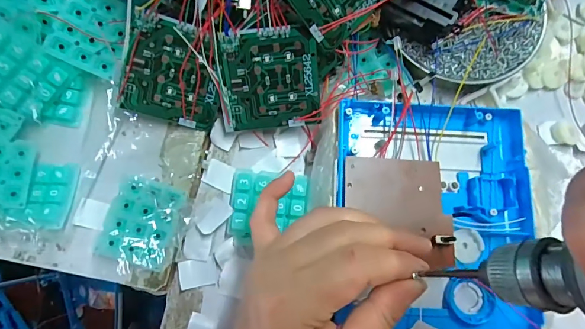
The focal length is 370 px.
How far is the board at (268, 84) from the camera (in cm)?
26.7
